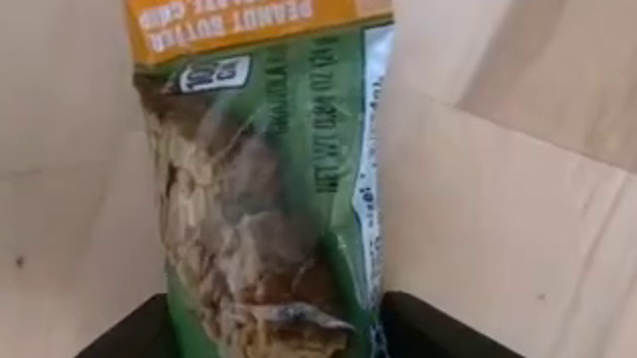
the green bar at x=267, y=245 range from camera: 85 mm
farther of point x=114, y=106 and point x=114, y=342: point x=114, y=106
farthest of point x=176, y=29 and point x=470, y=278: point x=470, y=278
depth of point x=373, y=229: 90 mm
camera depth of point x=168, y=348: 85 mm
